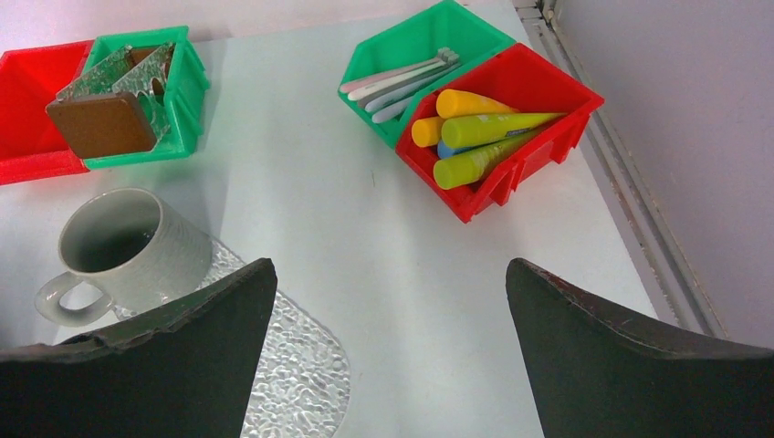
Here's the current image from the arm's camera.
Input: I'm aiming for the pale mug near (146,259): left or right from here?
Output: left
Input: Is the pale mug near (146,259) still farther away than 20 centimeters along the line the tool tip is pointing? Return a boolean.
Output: false
